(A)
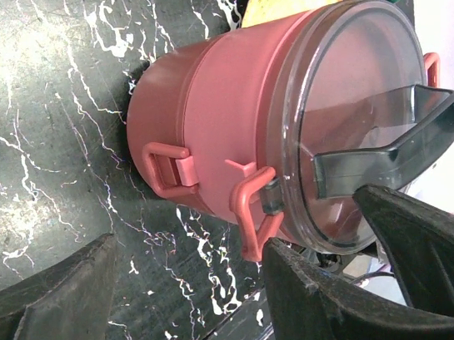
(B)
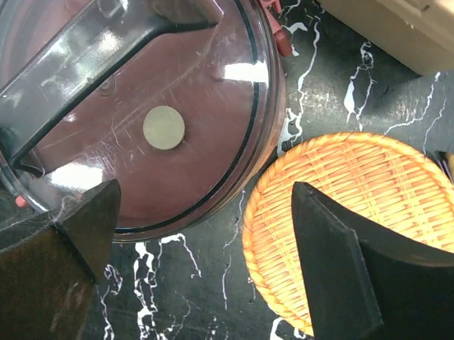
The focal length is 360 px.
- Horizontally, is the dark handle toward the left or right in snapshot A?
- right
